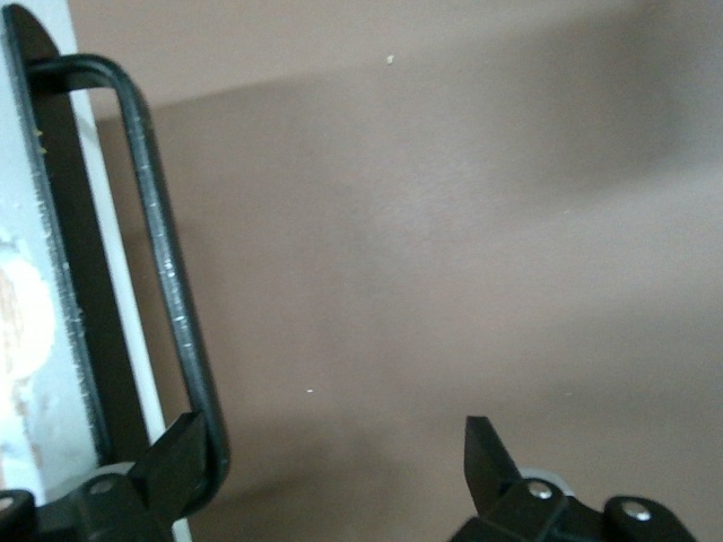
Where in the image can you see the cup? No cup in this image
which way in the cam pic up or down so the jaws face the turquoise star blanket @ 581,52 No turquoise star blanket in this image
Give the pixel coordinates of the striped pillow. Striped pillow not found
